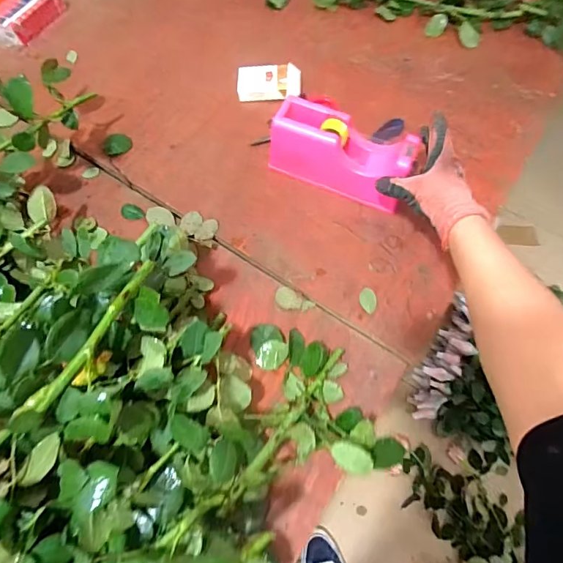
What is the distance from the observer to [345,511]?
1213mm

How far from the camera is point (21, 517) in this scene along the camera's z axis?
0.371 meters

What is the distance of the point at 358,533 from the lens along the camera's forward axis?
1196 mm

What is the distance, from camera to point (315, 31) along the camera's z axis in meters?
0.787

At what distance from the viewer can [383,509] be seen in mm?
1213

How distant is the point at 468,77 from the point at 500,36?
13.3 centimetres

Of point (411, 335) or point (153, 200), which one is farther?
point (153, 200)

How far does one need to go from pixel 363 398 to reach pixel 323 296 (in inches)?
5.37

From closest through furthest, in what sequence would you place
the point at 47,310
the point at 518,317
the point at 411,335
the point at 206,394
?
1. the point at 518,317
2. the point at 47,310
3. the point at 206,394
4. the point at 411,335

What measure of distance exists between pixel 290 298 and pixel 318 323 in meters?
0.051

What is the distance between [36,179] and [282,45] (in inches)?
19.31

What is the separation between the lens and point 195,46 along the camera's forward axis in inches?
29.89

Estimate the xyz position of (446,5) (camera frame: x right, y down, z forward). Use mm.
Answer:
(325, -542, 820)

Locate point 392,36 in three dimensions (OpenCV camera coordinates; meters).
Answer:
(0.214, -0.475, 0.807)

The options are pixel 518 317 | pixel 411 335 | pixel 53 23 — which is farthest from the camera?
pixel 53 23

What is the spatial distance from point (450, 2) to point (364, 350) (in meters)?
0.732

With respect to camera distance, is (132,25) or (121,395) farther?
(132,25)

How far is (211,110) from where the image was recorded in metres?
0.689

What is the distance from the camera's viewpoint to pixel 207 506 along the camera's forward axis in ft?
1.268

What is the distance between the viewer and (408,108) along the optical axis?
2.297 feet

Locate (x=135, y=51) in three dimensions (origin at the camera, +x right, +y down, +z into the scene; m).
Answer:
(-0.270, -0.424, 0.758)

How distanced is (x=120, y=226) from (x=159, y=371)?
310 mm

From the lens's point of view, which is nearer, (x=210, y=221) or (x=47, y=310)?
(x=47, y=310)
